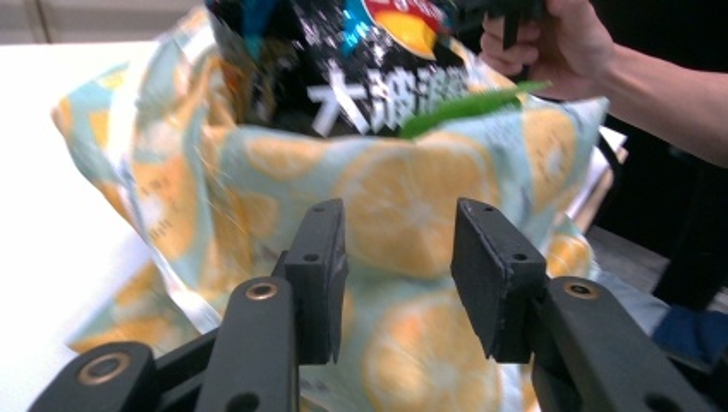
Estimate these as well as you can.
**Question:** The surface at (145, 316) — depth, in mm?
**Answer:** 169 mm

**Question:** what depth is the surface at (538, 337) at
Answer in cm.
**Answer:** 6.9 cm

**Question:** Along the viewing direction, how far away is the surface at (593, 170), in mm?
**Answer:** 447 mm

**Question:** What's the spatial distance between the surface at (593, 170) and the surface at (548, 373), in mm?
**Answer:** 457 mm

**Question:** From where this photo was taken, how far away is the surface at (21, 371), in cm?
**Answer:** 15.9 cm

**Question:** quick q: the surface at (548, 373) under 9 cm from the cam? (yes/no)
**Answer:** yes

